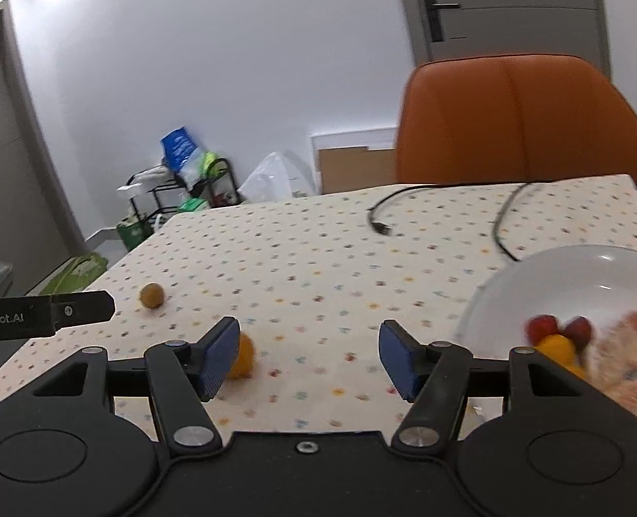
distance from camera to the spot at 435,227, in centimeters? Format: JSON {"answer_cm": 40.1}
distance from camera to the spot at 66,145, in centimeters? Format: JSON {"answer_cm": 224.2}
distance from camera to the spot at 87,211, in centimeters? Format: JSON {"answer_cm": 250.1}
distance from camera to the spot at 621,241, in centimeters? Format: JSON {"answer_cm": 29.8}
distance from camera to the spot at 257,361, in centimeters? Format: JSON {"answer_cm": 28.8}
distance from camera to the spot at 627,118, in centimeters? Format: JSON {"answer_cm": 45.1}
